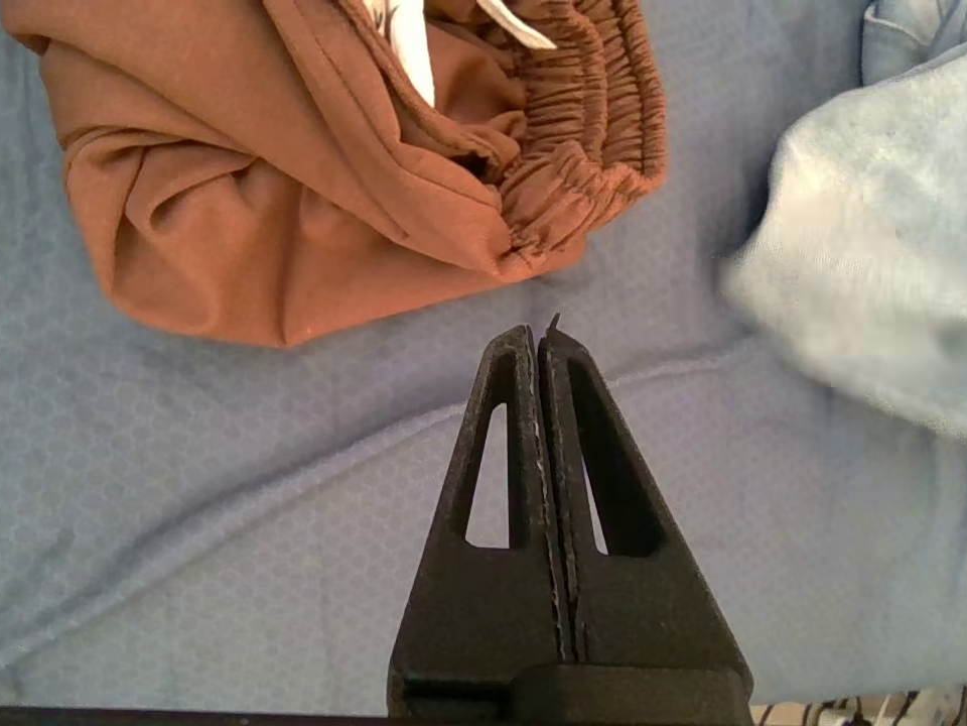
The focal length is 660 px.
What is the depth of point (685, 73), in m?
0.316
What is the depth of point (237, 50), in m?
0.203
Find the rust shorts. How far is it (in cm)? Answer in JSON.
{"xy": [286, 201], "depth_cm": 23.8}
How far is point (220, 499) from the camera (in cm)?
25.6
